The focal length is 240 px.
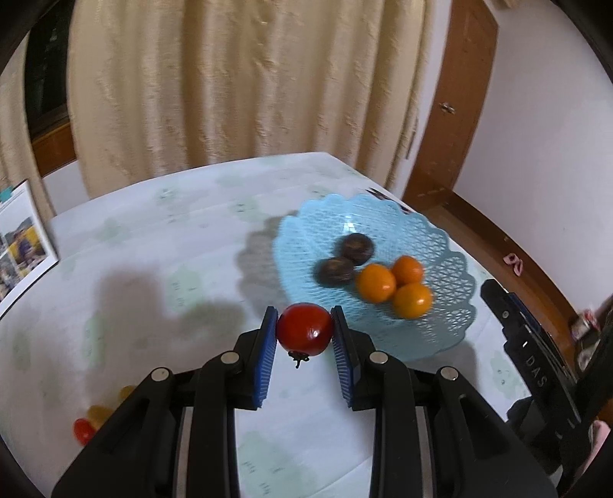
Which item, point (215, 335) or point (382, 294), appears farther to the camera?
point (382, 294)

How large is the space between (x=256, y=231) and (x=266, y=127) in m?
0.416

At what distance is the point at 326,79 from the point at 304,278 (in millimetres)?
669

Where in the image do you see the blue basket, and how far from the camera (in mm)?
[452,268], 239 mm

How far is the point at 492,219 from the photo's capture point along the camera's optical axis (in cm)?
178.7

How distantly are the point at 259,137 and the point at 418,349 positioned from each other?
0.621m

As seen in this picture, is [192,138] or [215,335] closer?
[215,335]

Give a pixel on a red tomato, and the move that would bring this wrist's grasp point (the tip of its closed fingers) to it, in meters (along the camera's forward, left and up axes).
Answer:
[305, 328], offset (-0.018, -0.001, -0.003)

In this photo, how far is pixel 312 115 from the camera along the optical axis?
695 mm

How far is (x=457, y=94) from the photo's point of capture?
1.126m

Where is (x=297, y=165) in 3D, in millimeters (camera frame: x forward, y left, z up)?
(469, 13, 182)

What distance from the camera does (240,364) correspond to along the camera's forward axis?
2.89 inches

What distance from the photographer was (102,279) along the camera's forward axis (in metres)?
0.213

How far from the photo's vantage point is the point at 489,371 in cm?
18.2

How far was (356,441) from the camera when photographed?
0.140m

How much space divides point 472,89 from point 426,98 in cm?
79.2

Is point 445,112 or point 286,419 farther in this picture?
point 445,112

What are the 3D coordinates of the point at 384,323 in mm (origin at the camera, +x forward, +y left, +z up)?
(224, -83, -72)

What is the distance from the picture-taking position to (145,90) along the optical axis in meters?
0.326
